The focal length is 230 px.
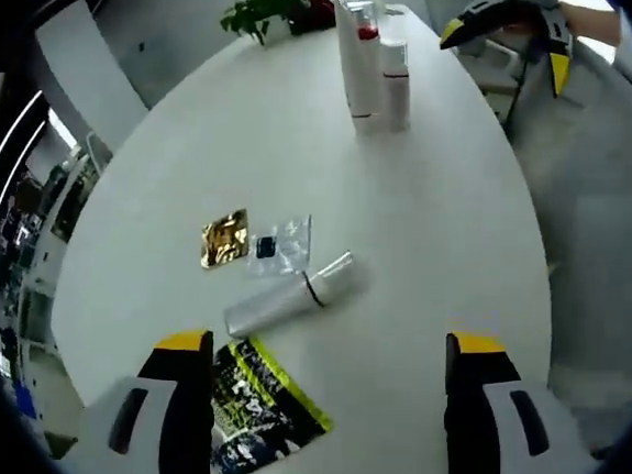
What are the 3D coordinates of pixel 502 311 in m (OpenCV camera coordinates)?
(0.159, 0.066, 0.145)

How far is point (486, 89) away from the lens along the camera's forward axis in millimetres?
912

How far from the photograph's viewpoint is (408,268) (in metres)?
0.189

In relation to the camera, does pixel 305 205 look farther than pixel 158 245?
No

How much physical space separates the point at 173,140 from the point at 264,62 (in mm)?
384

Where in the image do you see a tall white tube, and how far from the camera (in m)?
(358, 66), 0.189 m

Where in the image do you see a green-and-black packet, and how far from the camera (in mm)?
(261, 407), 160 mm

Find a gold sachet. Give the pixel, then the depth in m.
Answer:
(224, 238), 0.257 m

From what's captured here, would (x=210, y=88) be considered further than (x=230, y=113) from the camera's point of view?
Yes

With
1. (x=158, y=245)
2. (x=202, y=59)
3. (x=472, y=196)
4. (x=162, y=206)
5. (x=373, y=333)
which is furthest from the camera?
(x=202, y=59)

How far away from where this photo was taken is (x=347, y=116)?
0.308 meters

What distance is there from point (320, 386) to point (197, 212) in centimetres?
26.2

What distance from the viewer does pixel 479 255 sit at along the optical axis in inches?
6.81

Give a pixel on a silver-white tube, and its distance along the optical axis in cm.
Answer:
(291, 296), 17.5 cm

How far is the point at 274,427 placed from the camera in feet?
0.490

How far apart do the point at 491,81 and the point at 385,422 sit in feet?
5.395

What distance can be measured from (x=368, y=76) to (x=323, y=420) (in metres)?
0.332

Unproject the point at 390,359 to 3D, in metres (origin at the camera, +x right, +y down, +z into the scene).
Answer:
(0.057, 0.096, 0.158)

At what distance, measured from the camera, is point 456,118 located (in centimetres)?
25.9

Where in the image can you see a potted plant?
(270, 4)

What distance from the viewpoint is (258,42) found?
2.715 ft

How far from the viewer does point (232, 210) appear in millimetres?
275

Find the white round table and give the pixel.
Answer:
(434, 220)
